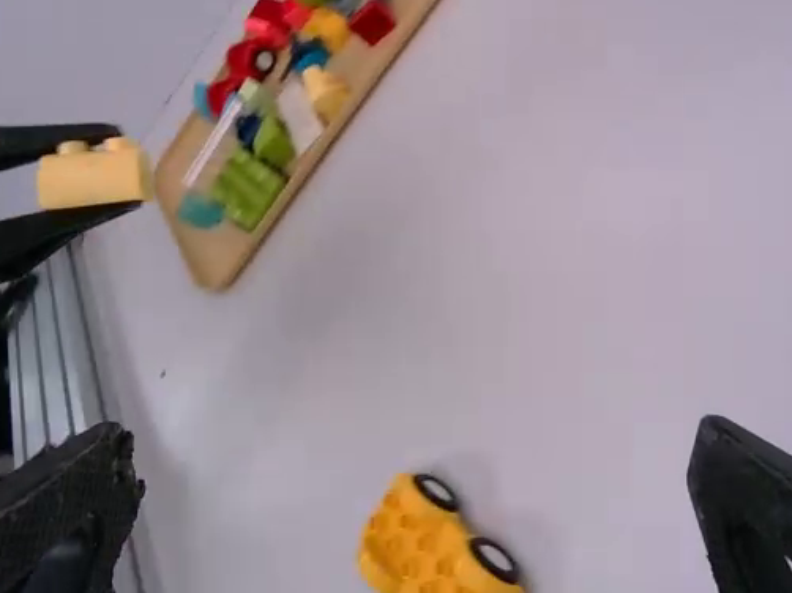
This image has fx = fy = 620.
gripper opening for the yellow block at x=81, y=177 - 1.9 centimeters
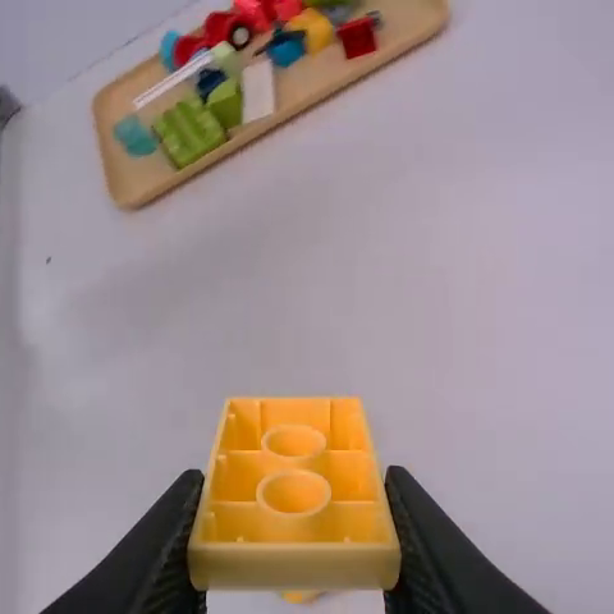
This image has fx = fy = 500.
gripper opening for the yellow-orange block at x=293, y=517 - 3.1 centimeters
